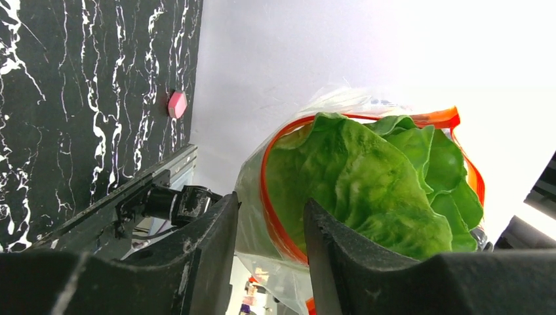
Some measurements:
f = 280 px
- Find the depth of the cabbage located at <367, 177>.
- About 13.6 centimeters
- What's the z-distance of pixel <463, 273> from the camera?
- About 3.1 centimeters
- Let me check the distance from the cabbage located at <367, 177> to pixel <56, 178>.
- About 35.0 centimeters
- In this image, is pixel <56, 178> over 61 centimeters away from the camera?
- No
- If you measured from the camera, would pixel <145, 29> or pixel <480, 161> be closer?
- Pixel <145, 29>
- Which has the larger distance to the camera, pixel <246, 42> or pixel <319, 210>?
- Pixel <246, 42>
